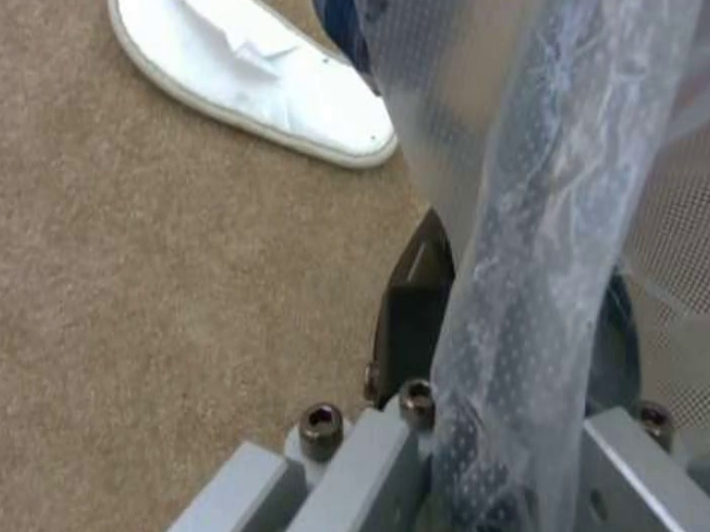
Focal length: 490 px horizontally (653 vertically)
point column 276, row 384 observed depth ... 15.5 inches
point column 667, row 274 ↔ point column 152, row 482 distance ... 13.4 inches
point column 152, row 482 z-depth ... 14.1 inches
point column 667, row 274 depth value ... 8.3 inches
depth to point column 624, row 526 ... 2.9 inches
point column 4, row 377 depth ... 14.3 inches
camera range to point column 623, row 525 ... 2.9 inches
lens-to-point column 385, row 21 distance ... 4.4 inches
